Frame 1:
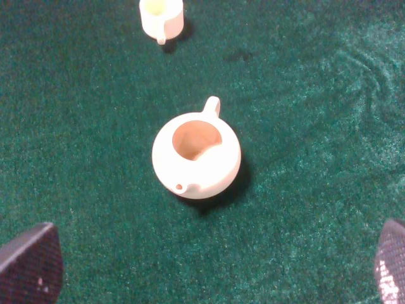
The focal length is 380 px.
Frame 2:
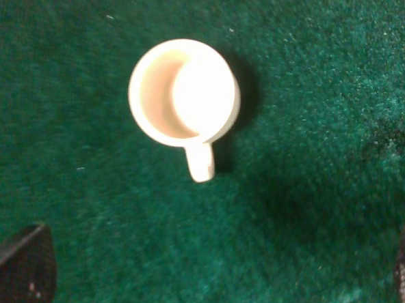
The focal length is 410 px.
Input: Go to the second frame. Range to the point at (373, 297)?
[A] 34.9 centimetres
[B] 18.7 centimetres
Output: B
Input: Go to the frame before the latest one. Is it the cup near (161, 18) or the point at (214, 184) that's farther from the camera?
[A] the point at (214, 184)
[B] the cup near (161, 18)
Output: B
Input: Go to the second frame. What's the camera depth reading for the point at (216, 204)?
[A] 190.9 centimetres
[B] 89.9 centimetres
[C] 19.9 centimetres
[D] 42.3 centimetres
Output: C
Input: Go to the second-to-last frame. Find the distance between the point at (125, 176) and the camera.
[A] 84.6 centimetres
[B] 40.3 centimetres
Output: B
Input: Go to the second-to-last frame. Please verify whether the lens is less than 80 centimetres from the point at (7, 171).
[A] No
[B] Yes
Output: B
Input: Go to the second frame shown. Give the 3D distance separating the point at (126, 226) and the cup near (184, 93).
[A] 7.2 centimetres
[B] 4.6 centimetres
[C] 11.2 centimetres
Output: A
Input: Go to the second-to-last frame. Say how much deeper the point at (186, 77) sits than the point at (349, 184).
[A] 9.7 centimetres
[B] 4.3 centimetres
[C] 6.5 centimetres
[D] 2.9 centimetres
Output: C
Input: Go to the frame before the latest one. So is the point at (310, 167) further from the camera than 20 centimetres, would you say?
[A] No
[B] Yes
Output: B
